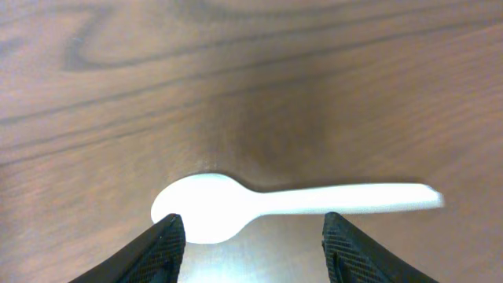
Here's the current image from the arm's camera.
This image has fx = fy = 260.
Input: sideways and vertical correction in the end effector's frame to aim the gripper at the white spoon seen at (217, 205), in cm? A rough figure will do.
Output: You'd move 2 centimetres left and 3 centimetres down.
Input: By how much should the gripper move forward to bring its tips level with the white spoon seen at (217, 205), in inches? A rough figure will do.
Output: Close to 2 inches.
